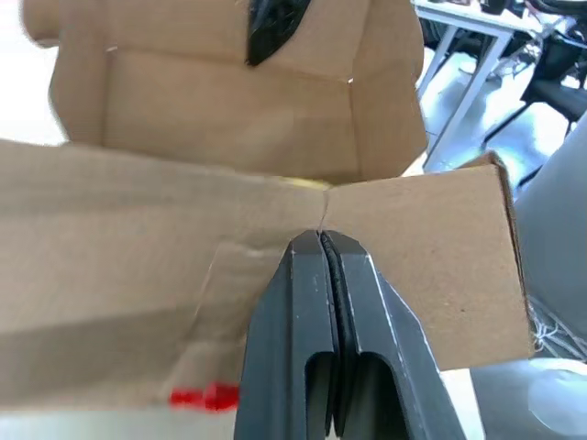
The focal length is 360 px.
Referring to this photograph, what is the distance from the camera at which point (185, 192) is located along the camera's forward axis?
0.100m

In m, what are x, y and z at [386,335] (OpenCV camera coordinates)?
(0.016, 0.020, 0.062)

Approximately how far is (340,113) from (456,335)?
0.204 metres

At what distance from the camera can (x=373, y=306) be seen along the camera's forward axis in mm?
66

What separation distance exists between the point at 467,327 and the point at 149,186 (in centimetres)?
9.9

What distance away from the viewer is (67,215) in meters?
0.093

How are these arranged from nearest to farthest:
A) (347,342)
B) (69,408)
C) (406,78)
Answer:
1. (347,342)
2. (69,408)
3. (406,78)

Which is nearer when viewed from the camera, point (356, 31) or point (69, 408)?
point (69, 408)

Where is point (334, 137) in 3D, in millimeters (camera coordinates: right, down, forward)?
(31, -62, 269)

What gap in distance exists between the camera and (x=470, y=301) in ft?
0.352

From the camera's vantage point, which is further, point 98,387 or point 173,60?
point 173,60

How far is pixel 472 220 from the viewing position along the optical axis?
0.364 feet

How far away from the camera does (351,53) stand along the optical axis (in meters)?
0.262

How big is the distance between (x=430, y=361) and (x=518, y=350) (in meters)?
0.066

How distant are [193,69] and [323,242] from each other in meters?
0.204

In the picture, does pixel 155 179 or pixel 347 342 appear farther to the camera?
pixel 155 179

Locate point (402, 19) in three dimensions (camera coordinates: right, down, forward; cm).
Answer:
(6.9, -12.8, 22.7)

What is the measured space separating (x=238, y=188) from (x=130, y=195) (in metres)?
0.029

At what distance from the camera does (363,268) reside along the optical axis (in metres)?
0.075

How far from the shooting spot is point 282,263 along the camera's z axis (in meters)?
0.080

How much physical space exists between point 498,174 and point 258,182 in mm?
76

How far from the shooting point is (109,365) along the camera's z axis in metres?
0.090

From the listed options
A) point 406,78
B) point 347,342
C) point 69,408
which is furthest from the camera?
point 406,78
